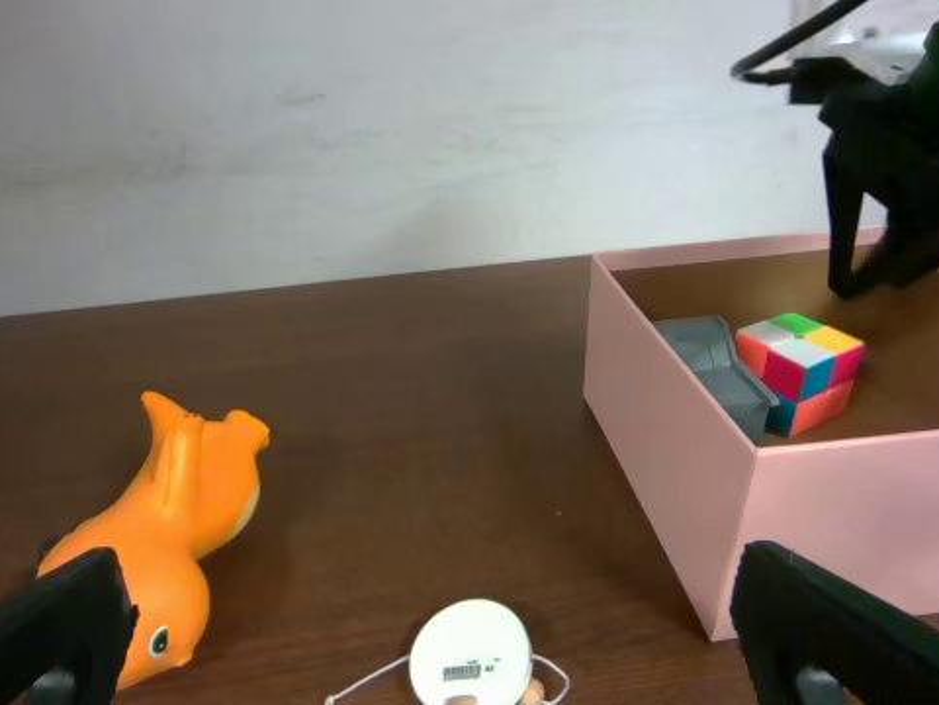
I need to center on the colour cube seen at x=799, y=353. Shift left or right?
right
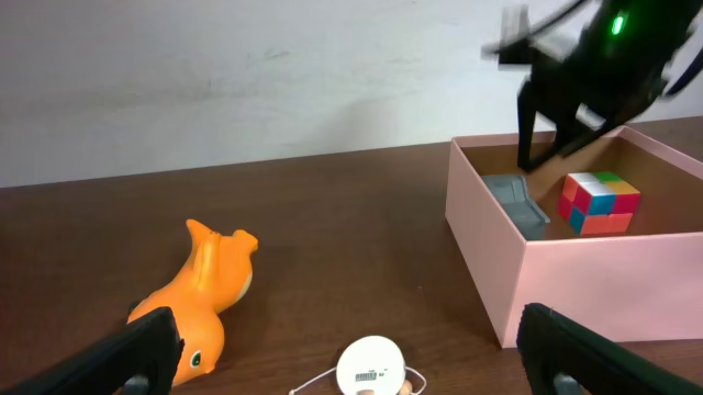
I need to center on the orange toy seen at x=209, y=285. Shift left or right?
left
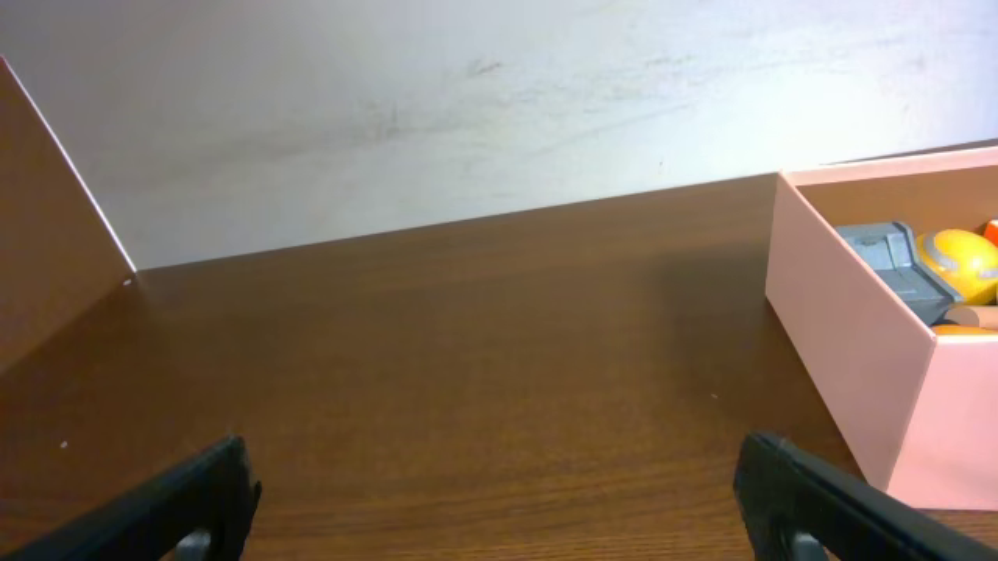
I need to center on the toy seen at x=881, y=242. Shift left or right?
right
